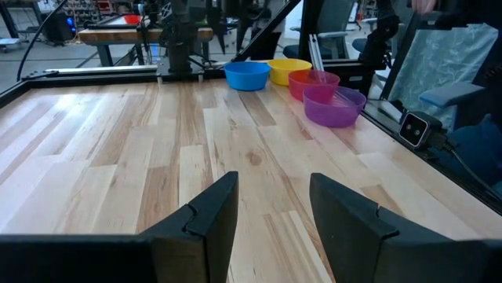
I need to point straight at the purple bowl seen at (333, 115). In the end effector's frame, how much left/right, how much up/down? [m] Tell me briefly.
Move 0.133 meters to the right and 0.050 meters down.

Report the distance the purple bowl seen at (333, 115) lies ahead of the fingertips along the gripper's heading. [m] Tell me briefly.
Around 0.350 meters forward.

